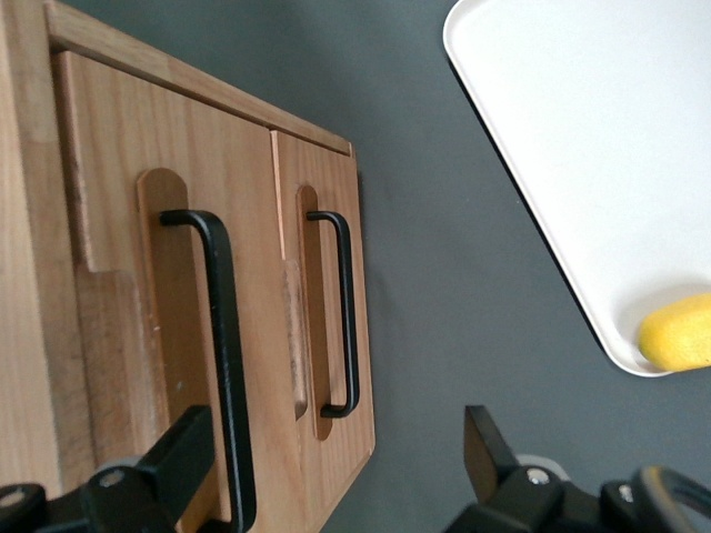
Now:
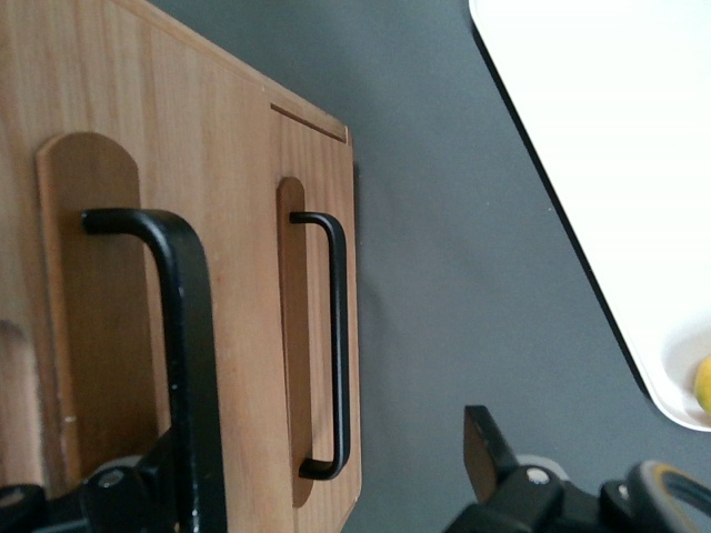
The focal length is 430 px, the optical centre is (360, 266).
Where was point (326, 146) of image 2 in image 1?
[333, 159]
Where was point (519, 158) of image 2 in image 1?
[491, 161]
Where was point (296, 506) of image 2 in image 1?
[319, 439]
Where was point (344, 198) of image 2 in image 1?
[350, 200]
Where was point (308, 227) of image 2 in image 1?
[321, 222]
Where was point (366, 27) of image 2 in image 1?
[363, 61]
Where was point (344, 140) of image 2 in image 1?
[349, 154]
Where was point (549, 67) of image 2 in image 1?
[511, 87]
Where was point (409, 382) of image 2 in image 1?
[411, 352]
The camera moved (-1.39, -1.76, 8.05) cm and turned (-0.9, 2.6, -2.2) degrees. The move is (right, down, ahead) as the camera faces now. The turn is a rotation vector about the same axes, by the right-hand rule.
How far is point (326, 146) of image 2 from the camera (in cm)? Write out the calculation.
In image 1: (333, 159)
Lens distortion: small
Without the rotation = (333, 159) rotated by (0.9, -2.6, 2.2) degrees = (317, 150)
Disparity in x = 317 - 326 = -9 px, too small to triangulate
Depth ~ 32.0 cm
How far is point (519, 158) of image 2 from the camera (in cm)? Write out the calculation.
In image 1: (491, 161)
Lens distortion: small
Without the rotation = (491, 161) rotated by (0.9, -2.6, 2.2) degrees = (474, 160)
Disparity in x = 474 - 519 = -45 px
Pixels from centre = 474 - 360 = 114 px
Depth = (focal length * move right - pixels from centre * move ahead) / disparity = (430 * (-1.39) - 114 * 8.05) / (-45) = (-597.7 - 917.7) / (-45) = -1515.4 / (-45) = 33.7 cm
